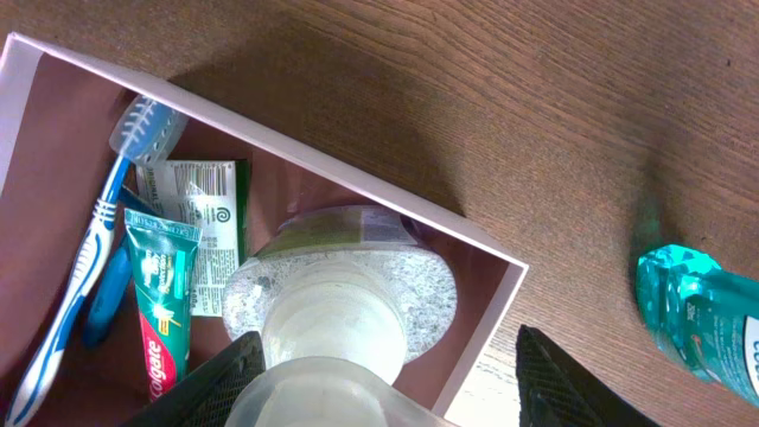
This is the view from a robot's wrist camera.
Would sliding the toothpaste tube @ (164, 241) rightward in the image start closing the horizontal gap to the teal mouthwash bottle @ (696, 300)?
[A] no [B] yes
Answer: B
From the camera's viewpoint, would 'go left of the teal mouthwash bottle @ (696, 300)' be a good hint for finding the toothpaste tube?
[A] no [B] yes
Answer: B
